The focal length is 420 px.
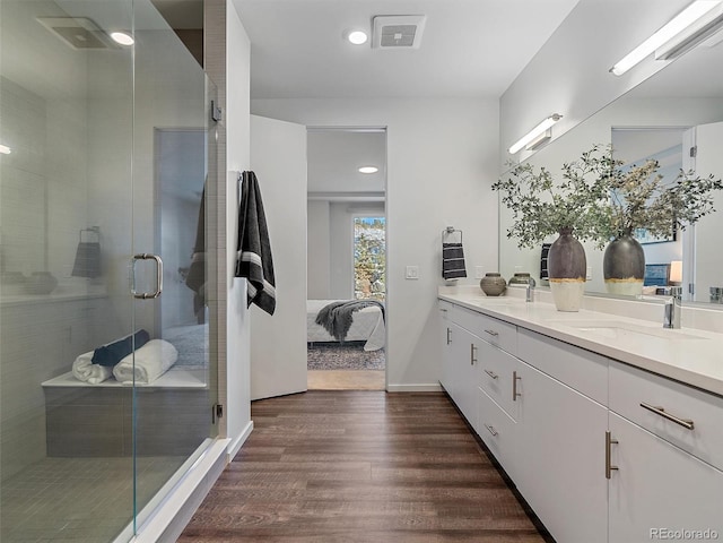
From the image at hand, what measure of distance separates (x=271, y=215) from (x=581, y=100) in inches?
92.9

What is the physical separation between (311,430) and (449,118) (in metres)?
2.81

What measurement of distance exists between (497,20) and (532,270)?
1.68 m

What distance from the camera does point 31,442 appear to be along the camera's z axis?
44.6 inches

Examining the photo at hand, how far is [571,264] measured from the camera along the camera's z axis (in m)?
2.22

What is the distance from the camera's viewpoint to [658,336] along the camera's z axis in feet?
4.83

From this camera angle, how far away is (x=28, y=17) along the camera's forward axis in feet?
3.57

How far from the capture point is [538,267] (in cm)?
304

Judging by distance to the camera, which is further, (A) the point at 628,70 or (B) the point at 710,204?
(A) the point at 628,70

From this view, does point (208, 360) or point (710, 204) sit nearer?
point (710, 204)

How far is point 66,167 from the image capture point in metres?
1.22

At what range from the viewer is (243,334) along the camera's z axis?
267 cm

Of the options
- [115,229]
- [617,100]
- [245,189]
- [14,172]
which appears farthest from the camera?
[245,189]

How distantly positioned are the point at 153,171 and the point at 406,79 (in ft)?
7.67

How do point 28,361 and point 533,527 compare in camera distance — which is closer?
point 28,361

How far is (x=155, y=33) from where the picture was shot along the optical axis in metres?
1.69

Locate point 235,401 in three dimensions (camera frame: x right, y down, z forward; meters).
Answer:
(-0.73, 0.75, 2.46)

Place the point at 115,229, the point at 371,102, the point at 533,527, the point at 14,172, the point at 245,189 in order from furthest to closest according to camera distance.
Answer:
1. the point at 371,102
2. the point at 245,189
3. the point at 533,527
4. the point at 115,229
5. the point at 14,172

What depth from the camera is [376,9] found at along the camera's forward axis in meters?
2.42

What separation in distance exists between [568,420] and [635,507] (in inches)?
13.7

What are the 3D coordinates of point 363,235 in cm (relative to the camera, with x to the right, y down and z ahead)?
(3, -71, 844)

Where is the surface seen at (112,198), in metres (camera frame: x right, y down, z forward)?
(-0.83, -0.24, 1.41)

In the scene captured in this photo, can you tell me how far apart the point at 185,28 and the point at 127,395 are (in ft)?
7.46
